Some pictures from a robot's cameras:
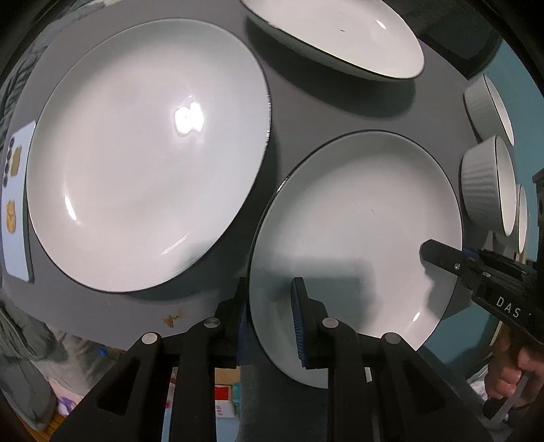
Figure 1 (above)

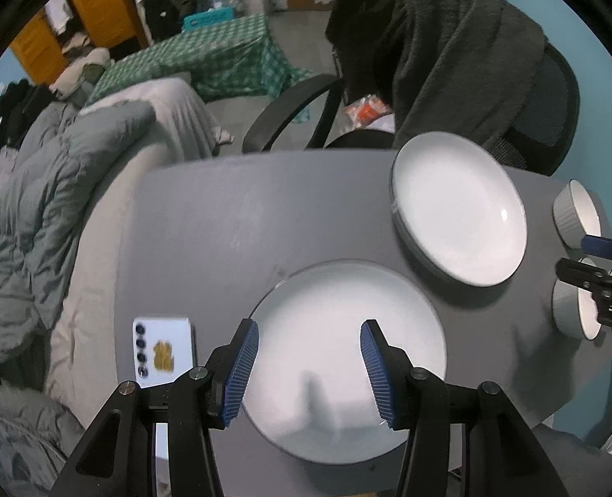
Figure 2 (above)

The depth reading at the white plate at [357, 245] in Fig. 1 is 138 millimeters.
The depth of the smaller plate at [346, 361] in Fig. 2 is 187 millimeters.
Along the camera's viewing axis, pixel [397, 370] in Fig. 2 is 75 millimeters out.
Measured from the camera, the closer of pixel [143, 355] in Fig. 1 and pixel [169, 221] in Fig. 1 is pixel [143, 355] in Fig. 1.
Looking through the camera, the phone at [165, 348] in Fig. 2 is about 182 millimeters away.
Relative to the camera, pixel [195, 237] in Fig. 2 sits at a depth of 219 millimeters.
